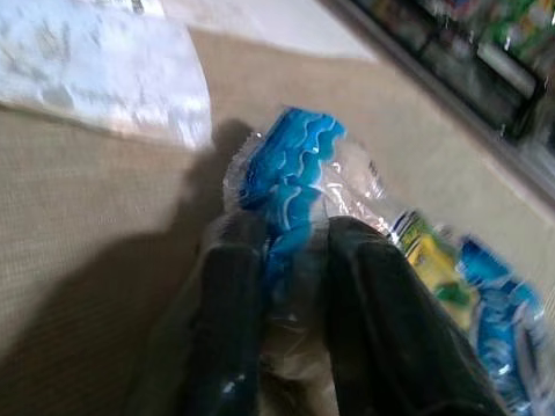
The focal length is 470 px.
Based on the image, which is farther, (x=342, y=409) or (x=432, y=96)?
(x=432, y=96)

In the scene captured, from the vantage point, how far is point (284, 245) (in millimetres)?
96

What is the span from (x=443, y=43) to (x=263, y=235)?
39.6cm

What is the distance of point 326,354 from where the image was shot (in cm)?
8.9

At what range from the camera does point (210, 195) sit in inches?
4.87

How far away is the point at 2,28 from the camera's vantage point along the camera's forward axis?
0.368ft

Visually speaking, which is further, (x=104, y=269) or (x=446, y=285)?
(x=446, y=285)

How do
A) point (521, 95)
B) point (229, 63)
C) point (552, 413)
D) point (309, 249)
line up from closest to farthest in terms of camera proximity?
1. point (309, 249)
2. point (552, 413)
3. point (229, 63)
4. point (521, 95)

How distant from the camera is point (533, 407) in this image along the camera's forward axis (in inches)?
4.71

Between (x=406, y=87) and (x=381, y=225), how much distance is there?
7.23 inches

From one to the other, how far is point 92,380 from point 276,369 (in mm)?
34

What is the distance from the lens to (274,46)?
217mm

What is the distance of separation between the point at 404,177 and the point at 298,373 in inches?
5.43

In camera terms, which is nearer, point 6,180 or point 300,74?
point 6,180

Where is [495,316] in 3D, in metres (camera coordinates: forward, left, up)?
(0.139, -0.063, -0.031)

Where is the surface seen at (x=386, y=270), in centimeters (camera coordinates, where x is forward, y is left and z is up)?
(7.2, -1.6, -0.9)

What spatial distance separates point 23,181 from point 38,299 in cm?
2.8

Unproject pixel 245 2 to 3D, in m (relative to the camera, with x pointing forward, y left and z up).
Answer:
(0.262, 0.018, 0.118)

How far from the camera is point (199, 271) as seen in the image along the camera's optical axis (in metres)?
0.080

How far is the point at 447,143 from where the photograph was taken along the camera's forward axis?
260 millimetres

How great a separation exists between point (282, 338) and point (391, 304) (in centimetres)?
2.8

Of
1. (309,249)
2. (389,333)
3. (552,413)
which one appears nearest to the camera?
(389,333)

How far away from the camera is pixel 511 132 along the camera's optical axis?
14.20 inches
